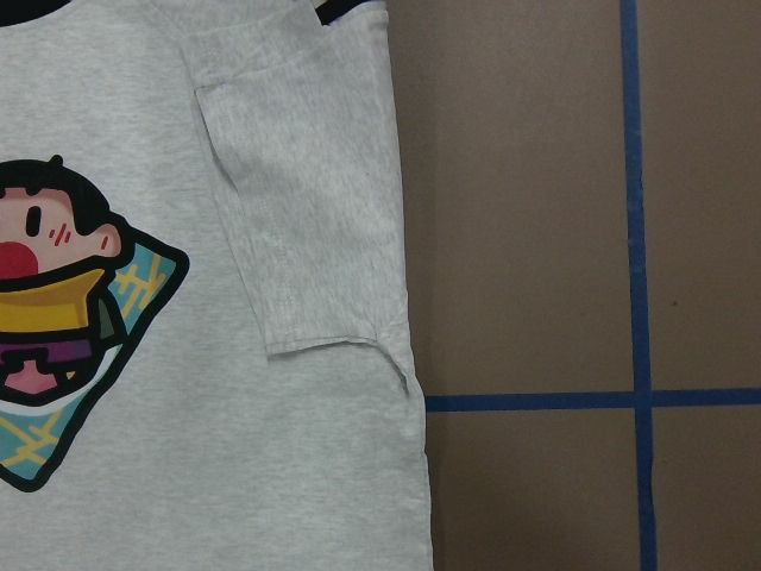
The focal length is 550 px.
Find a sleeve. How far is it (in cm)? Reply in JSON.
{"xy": [294, 94], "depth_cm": 34.0}
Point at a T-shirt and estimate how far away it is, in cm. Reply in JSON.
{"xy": [212, 409], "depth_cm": 34.3}
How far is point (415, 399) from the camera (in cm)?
32.8
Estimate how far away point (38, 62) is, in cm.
35.7
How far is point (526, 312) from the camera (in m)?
0.335
